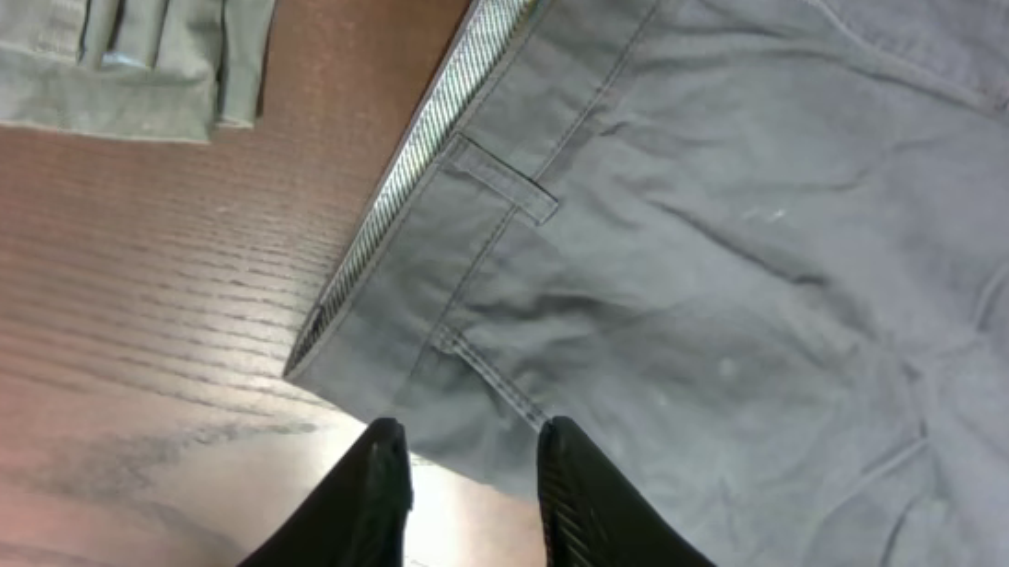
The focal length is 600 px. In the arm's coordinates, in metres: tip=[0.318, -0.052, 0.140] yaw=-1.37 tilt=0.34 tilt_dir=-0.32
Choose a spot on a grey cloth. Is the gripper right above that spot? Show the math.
Grey cloth: at (717, 254)
Spot straight below the gripper: (409, 266)
Offset right in the picture ≈ 0.132 m
Offset up in the picture ≈ 0.000 m
Picture right, in the arm's axes = (cos(yaw), sin(yaw)) = (cos(-1.37), sin(-1.37)) = (0.199, -0.980)
Picture up, in the arm's axes = (-sin(yaw), cos(yaw)) = (0.980, 0.199)
Move = offset right * picture right + offset up * picture up = 0.132 * (0.199, -0.980) + 0.000 * (0.980, 0.199) = (0.026, -0.129) m
Target = tip + move = (0.318, -0.052) + (0.026, -0.129) = (0.344, -0.181) m
Length of the move = sqrt(0.026^2 + (-0.129)^2) = 0.132 m
Lined up (within 0.02 m)? 0.132 >= 0.02, so no
